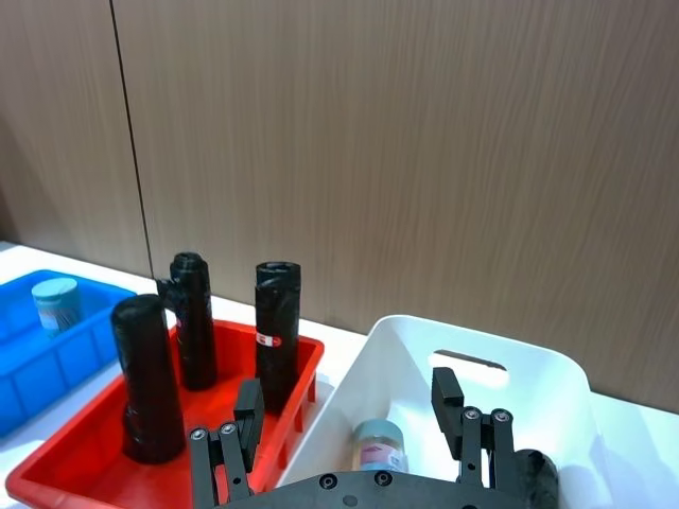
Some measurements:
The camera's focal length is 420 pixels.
Query: What depth does the camera see the white box near <468, 345> at?
Result: 43.1 centimetres.
Query: How much is the distance from the point at <88, 116> to the blue box near <32, 354>?
Result: 39.4 centimetres.
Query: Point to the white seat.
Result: I can't see the white seat here.
Query: Is it the case that the point at <451, 391> lies farther from the camera than the point at <552, 138>? Yes or no?
Result: No.
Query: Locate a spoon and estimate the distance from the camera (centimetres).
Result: I can't find the spoon in this picture.
